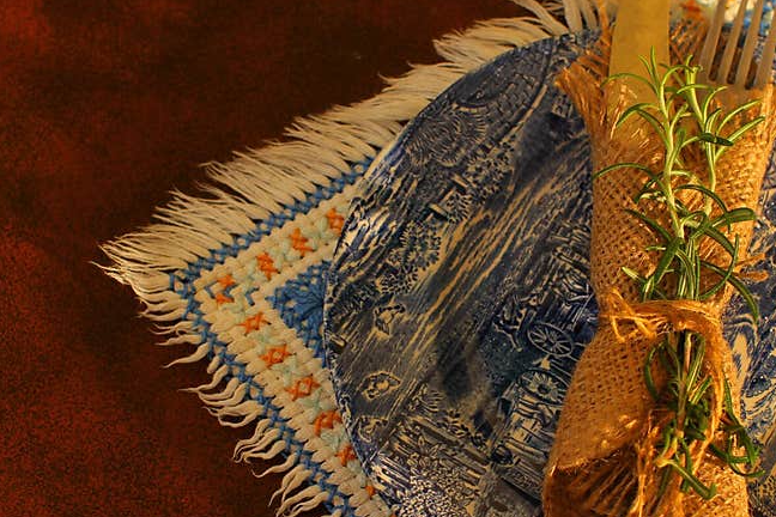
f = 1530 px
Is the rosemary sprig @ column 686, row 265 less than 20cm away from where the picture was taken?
No.
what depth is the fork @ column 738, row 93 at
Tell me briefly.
Its depth is about 49.1cm.
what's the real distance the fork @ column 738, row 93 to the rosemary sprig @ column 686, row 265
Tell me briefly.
About 7.6cm apart.
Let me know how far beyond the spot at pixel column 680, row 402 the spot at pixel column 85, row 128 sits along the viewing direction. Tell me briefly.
Something like 14.1cm.
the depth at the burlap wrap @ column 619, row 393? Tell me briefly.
Close to 44.5cm.
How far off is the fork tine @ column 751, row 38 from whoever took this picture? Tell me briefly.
49.1cm.
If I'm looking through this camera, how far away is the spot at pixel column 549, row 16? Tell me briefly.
I'd estimate 57.1cm.
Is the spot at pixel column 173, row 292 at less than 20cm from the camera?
No.
